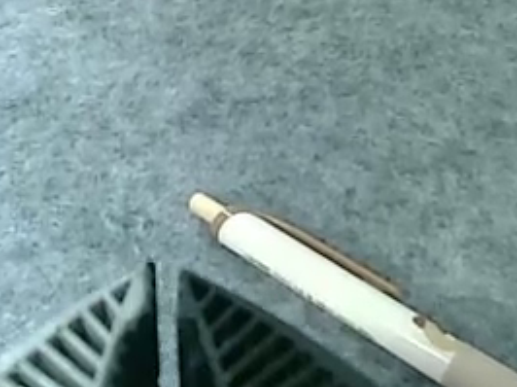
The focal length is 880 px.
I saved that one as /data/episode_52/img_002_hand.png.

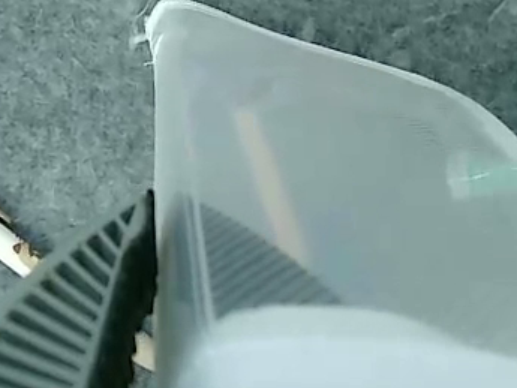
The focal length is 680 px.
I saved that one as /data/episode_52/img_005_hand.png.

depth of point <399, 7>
0.253 meters.
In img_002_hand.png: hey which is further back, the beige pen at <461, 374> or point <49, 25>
Point <49, 25>.
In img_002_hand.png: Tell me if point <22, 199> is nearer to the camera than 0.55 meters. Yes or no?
Yes.
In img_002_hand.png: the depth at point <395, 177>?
0.211 meters.
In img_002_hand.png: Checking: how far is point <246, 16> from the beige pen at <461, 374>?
0.117 meters.
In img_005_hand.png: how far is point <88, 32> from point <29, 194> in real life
0.063 meters.
